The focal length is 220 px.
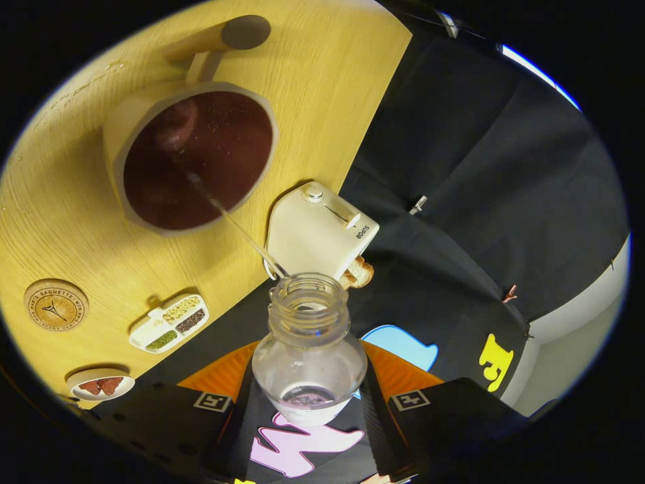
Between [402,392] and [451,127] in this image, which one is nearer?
[402,392]

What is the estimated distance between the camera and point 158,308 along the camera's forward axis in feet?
0.79

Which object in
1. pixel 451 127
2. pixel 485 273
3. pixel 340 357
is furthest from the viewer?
pixel 485 273

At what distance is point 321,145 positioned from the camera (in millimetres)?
348

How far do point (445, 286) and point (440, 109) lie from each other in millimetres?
877

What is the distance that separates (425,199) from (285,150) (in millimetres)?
867

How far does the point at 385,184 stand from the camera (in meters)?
1.03

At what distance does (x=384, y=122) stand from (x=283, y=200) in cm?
83.6

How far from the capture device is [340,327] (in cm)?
9.1

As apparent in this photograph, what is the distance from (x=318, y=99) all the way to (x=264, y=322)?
0.58 metres

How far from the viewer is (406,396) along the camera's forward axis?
0.208 ft

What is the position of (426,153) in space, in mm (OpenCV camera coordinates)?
(471, -461, 844)

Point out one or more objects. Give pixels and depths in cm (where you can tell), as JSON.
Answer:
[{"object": "round cork coaster", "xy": [56, 304]}, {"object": "small round plate", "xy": [101, 385]}, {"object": "wooden tabletop", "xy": [66, 222]}, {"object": "white divided dish", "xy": [170, 323], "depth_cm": 26.5}, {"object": "cup", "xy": [193, 158]}, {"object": "white toaster", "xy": [318, 232], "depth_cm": 32.4}]

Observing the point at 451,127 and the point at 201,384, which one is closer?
the point at 201,384

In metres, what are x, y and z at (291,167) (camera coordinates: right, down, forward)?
(-0.048, -0.136, 0.330)

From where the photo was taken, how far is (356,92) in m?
0.30

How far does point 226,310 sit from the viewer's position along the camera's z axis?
0.50 metres

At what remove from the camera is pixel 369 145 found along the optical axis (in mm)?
960
